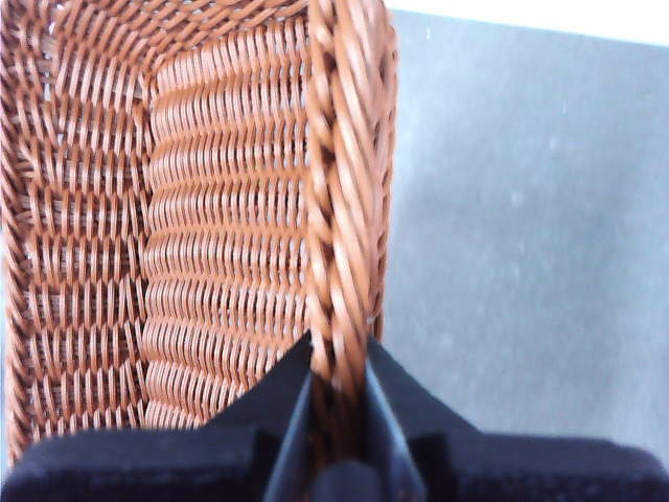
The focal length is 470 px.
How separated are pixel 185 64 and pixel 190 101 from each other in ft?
0.058

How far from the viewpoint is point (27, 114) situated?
0.199m

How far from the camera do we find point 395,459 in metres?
0.076

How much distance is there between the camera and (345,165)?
0.329 feet

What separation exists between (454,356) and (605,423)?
0.437 feet

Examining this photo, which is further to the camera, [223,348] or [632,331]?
[632,331]

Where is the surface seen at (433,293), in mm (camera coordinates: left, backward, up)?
(-92, -478, -45)

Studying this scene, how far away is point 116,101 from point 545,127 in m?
0.477

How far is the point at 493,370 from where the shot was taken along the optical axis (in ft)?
1.418

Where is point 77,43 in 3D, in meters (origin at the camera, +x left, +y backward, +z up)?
(0.117, -0.209, 0.091)

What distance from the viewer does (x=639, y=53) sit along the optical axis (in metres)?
0.577

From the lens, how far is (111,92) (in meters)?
0.224

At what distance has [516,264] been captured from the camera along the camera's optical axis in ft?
1.564

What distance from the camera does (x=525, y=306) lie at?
0.454 meters

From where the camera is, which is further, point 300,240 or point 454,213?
point 454,213

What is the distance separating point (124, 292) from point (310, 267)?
0.151 m

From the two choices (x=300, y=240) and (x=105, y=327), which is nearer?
(x=300, y=240)
